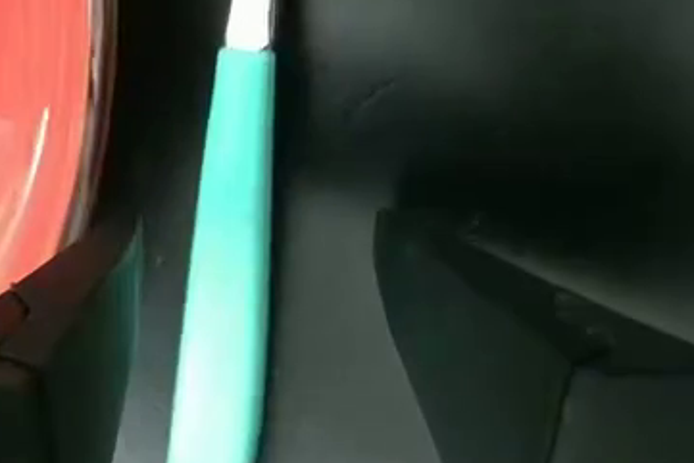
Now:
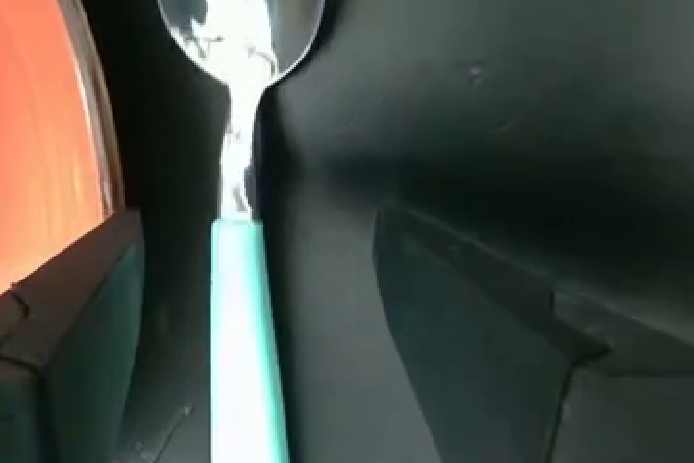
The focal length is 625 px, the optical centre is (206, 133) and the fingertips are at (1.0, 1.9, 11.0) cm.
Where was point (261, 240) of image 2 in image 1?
[273, 83]
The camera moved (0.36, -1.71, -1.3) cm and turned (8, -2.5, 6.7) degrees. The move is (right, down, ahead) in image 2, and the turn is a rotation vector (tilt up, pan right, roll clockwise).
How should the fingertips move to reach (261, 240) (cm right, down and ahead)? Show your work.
Match in image 1: (273, 83)
Lens distortion: small
With the camera's turn undone = (273, 83) rotated by (-8, 2.5, -6.7) degrees = (299, 161)
Shift in y = 161 - 240 = -79 px
Pixels from centre = 161 - 133 = 28 px
Depth = (focal length * move down - pixels from centre * move ahead) / shift = (625 * (-1.71) - 28 * (-1.3)) / (-79) = (-1068.75 - (-36.4)) / (-79) = -1032.35 / (-79) = 13.1 cm
Right of the camera = (x - centre x) * depth / focal length = (261 - 206) * 13.1 / 625 = 1.2 cm
Down from the camera = (y - centre y) * depth / focal length = (240 - 133) * 13.1 / 625 = 2.2 cm
Offset = (right, down, depth) - fingertips = (1.2, 2.2, 13.1) - (1.0, 1.9, 11.0) = (0.2, 0.3, 2.1) cm
Would closing now pinch that exact spot? no
